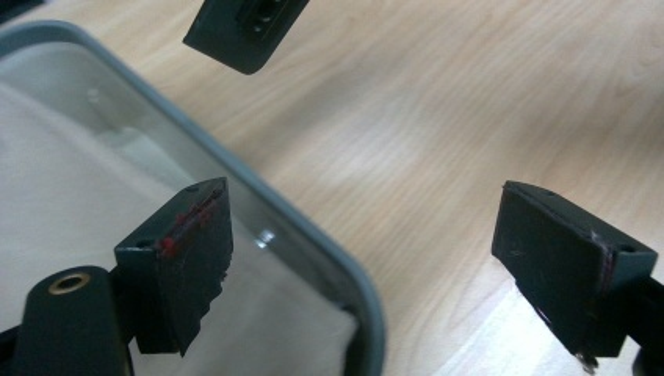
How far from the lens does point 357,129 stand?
0.26 m

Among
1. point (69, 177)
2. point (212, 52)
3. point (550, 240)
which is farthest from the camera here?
point (69, 177)

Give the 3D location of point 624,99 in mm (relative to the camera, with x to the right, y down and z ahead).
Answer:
(235, -71, 270)

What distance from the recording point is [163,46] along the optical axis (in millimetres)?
311

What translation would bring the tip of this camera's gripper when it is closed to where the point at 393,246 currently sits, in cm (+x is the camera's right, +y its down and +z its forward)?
(3.0, 3.1, 10.5)

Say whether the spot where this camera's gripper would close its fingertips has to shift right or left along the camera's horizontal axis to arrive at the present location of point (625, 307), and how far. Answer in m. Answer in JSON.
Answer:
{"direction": "right", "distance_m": 0.047}

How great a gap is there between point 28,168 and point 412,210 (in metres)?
0.20

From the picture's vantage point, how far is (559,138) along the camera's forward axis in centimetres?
25.4

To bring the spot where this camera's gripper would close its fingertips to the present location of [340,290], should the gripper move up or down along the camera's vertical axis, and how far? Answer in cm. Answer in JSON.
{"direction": "down", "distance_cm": 3.5}

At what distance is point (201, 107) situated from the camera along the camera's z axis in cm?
27.6

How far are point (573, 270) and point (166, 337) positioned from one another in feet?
0.27

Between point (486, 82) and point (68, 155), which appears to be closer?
point (68, 155)

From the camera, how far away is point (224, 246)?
0.08 metres

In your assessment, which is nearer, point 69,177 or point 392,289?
point 69,177

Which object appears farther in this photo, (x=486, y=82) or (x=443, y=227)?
(x=486, y=82)

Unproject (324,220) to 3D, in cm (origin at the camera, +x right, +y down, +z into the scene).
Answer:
(-0.4, 2.2, 22.7)

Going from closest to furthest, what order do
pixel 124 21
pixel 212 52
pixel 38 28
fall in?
1. pixel 212 52
2. pixel 38 28
3. pixel 124 21

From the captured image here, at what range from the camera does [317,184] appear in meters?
0.24

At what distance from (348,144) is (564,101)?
7.05 inches

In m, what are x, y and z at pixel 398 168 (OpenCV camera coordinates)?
(0.049, -0.014, 0.244)

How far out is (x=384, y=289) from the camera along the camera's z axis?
0.674 ft

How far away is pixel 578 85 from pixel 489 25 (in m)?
0.09

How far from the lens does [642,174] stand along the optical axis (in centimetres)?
23.8

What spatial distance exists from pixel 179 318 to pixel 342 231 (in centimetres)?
16.4

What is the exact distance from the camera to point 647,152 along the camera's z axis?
0.808 feet

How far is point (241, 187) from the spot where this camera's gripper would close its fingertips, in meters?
0.06

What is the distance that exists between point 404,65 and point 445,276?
181 millimetres
